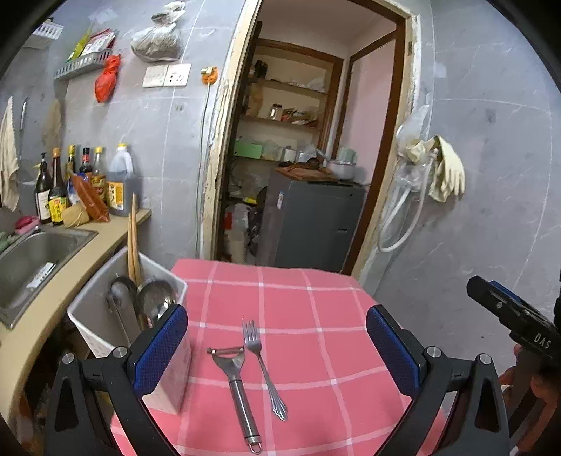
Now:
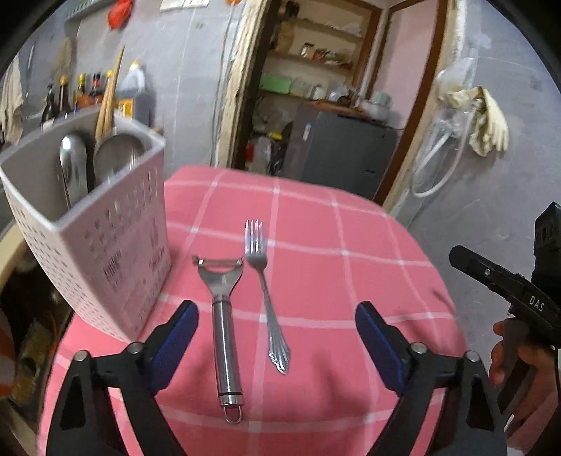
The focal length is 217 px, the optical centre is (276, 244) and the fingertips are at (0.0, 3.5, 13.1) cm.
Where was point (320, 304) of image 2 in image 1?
[304, 372]
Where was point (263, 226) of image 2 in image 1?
[255, 320]
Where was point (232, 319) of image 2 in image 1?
[244, 390]
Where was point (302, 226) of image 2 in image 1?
[284, 313]
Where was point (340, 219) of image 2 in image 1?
[314, 301]
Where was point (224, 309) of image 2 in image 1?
[238, 385]
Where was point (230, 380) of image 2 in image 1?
[251, 428]
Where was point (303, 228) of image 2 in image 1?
[285, 314]
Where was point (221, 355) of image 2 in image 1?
[241, 414]
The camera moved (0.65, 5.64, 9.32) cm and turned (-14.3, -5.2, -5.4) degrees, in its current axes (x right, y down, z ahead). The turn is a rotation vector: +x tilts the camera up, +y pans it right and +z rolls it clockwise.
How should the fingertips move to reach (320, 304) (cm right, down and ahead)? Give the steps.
In image 1: (304, 372)
Lens distortion: too large to triangulate
Depth by eye ≈ 22.3 cm
Right of the camera ≈ 4.7 cm
Down from the camera ≈ 6.4 cm
From the fingertips = (right, down, depth) - fingertips = (4.7, 6.4, 22.3) - (0.0, 3.5, 13.1) = (4.7, 2.9, 9.2) cm
Between the fingers? no
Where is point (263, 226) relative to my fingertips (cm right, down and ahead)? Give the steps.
In image 1: (255, 320)
Lens distortion: too large to triangulate
Depth by eye ≈ 29.4 cm
Right of the camera = (x - centre x) × depth / focal length = (263 - 276) × 29.4 / 217 = -1.8 cm
Down from the camera = (y - centre y) × depth / focal length = (226 - 244) × 29.4 / 217 = -2.4 cm
From the fingertips = (right, down, depth) - fingertips = (-1.8, -2.4, 29.4) - (0.0, 3.5, 13.1) = (-1.8, -5.9, 16.3) cm
Between the fingers? no
